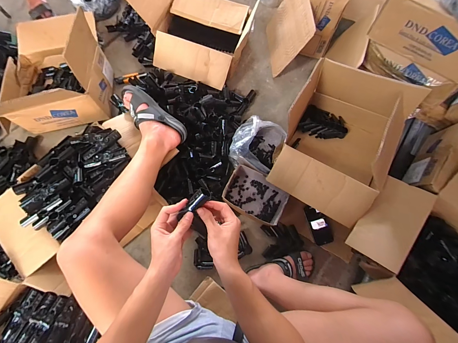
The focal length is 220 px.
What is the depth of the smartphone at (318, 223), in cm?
81.2
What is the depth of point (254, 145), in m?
0.771
